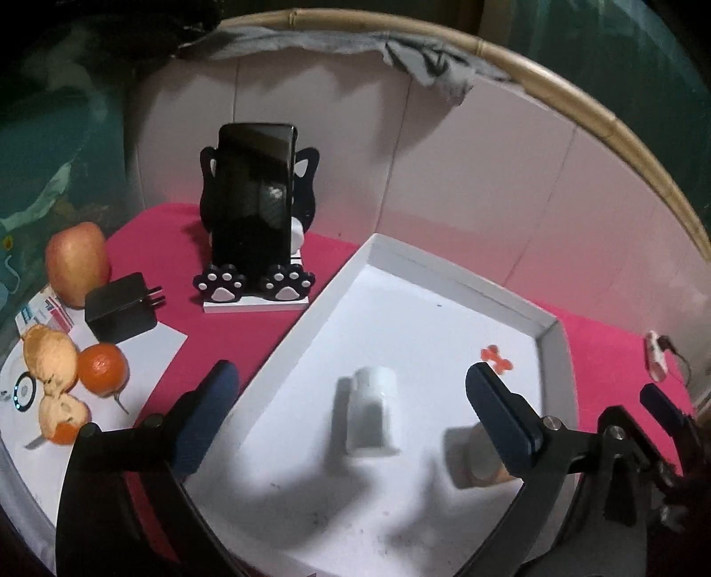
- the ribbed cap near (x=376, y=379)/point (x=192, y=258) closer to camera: ribbed cap near (x=376, y=379)
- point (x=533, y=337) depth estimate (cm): 28
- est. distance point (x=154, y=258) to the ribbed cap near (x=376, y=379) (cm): 28
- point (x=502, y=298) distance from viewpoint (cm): 28
